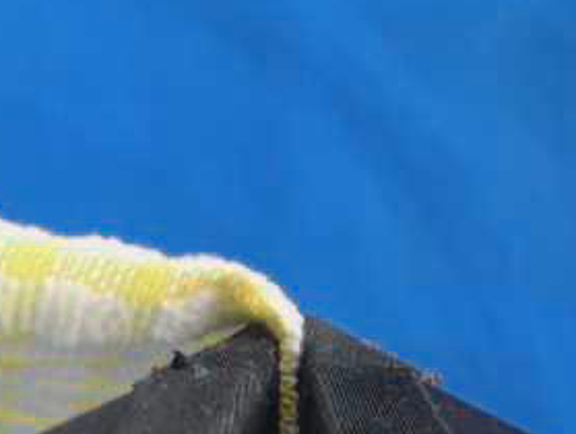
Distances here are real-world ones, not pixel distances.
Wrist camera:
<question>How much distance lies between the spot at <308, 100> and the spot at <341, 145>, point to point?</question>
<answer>0.017 metres</answer>
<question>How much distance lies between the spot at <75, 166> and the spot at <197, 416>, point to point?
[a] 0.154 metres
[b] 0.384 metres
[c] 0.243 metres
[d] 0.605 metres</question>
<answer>c</answer>
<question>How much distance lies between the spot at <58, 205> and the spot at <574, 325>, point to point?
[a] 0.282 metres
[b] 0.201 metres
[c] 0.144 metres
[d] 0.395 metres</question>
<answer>c</answer>
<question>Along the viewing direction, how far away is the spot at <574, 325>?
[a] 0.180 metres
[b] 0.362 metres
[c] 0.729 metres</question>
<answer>b</answer>
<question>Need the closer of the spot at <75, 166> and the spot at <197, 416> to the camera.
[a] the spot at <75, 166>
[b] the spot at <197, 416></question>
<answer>b</answer>
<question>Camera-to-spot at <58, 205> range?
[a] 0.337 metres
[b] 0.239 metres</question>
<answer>a</answer>
